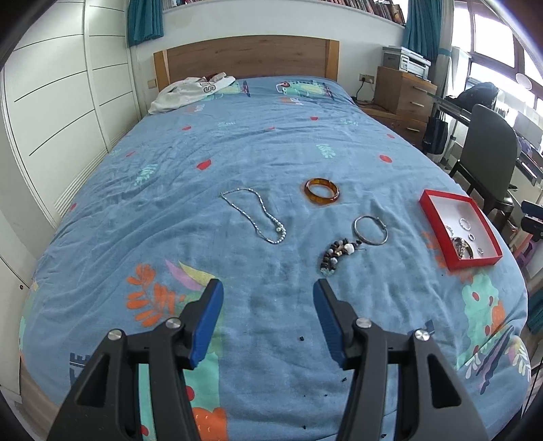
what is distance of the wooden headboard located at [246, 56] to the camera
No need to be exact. It's about 125cm away.
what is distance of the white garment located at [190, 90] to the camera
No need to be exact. The depth is 109cm.
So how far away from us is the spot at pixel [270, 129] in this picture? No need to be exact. Maybe 68cm.
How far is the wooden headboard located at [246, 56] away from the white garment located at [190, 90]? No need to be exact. It comes to 61cm.
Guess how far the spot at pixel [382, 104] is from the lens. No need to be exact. 151cm, roughly.
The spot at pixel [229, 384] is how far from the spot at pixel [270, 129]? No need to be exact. About 72cm.
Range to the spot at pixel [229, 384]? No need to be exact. 20cm from the camera.
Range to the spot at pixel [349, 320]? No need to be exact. Its depth is about 8cm.
